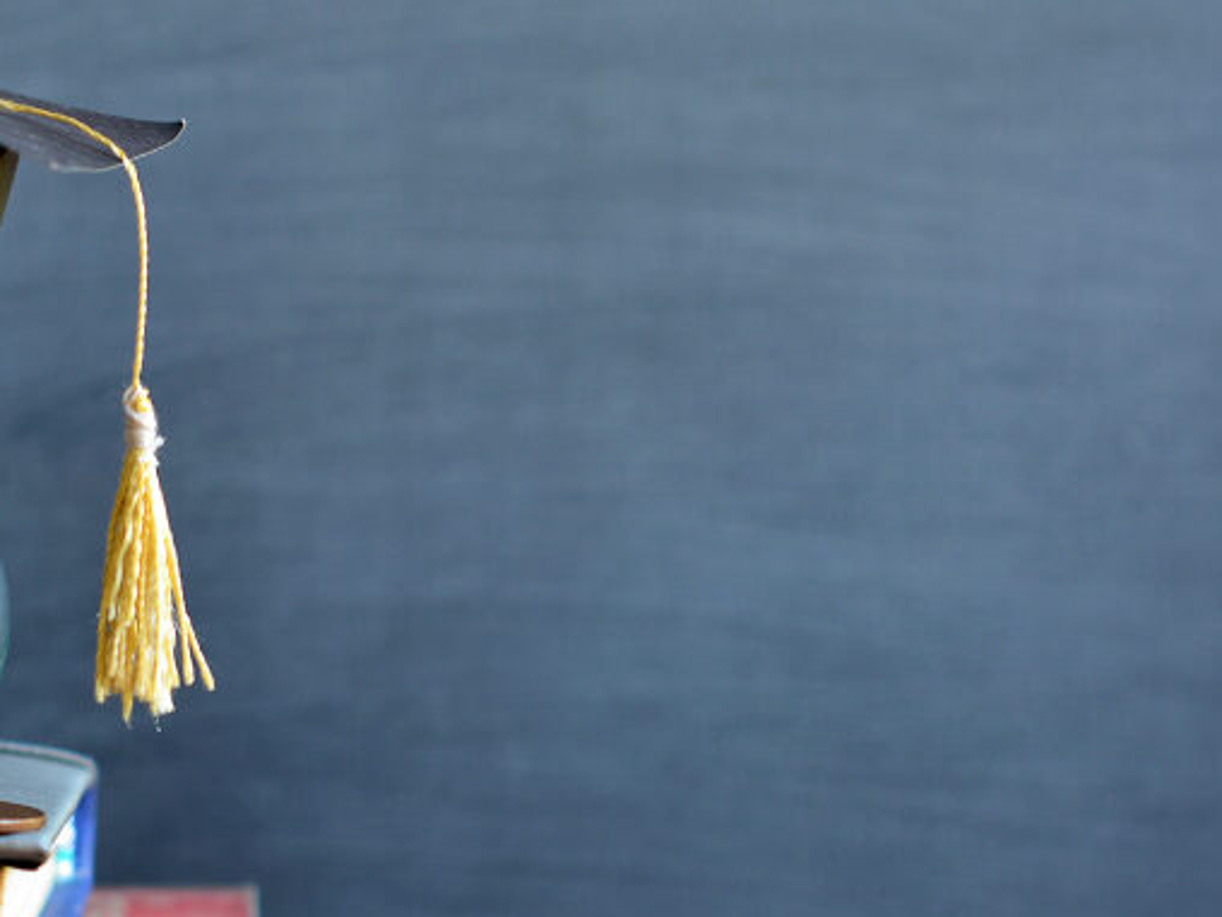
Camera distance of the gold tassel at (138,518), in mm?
281 millimeters.
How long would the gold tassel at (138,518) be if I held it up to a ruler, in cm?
6.4 centimeters.
